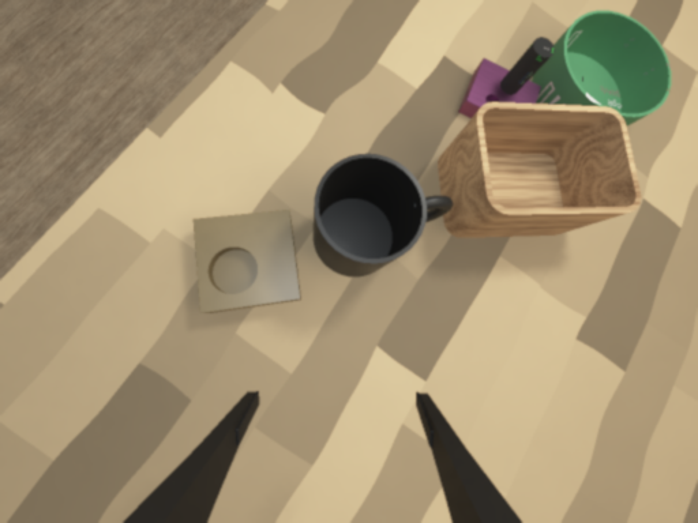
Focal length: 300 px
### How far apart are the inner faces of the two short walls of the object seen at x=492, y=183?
128 mm

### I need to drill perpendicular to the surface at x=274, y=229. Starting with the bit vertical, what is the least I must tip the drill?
0°

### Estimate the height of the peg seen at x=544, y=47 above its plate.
48 mm

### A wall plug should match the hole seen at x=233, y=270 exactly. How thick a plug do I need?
39 mm

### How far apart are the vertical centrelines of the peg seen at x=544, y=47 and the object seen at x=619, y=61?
100 mm

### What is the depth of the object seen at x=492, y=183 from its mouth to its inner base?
70 mm

